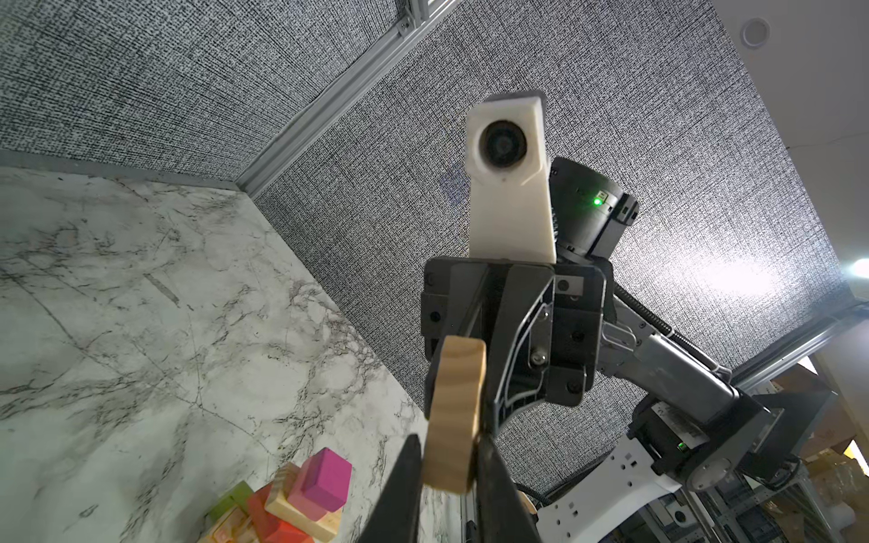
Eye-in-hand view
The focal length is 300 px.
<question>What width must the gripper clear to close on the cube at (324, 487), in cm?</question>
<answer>~3.4 cm</answer>
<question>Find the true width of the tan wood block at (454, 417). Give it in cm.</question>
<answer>~1.4 cm</answer>
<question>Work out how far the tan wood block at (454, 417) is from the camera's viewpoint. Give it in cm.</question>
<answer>~8.7 cm</answer>
